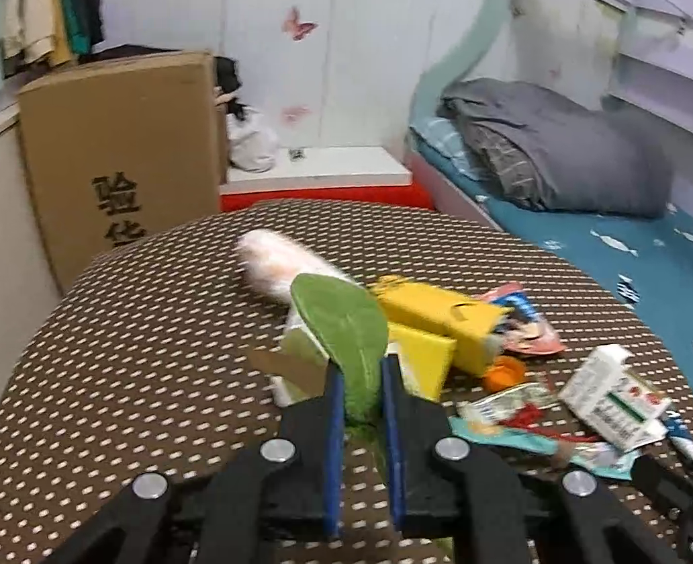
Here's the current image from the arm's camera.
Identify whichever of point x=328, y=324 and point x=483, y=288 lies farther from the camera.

point x=483, y=288

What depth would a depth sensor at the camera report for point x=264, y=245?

0.307 m

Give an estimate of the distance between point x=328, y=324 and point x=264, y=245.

0.196 m

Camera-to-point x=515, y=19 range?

1.426 m

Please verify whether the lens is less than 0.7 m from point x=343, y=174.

no

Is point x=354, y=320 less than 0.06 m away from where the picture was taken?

no

